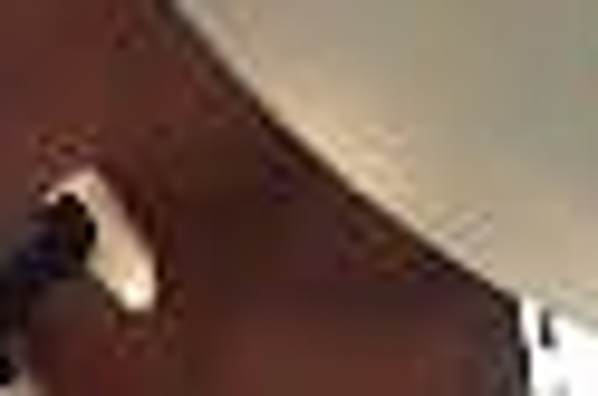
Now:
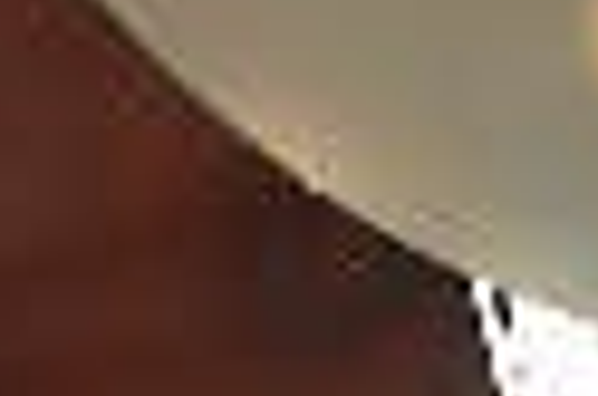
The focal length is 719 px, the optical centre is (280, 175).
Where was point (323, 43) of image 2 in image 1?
[380, 41]
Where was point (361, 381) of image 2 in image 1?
[393, 375]
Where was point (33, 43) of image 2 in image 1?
[89, 20]
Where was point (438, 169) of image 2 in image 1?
[487, 172]
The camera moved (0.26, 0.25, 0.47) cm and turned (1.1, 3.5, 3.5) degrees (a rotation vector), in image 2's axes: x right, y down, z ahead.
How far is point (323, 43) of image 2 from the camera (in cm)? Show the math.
Match in image 1: (380, 41)
Lens distortion: small
With the camera's turn undone = (380, 41) rotated by (-1.1, -3.5, -3.5) degrees = (327, 52)
Parallax in y = 52 - 43 = 9 px, too small to triangulate
Estimated depth: about 30.8 cm
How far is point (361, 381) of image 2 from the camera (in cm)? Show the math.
Match in image 1: (393, 375)
Lens distortion: small
With the camera's turn undone = (393, 375) rotated by (-1.1, -3.5, -3.5) degrees = (361, 382)
Parallax in y = 382 - 381 = 1 px, too small to triangulate
Estimated depth: about 119.7 cm
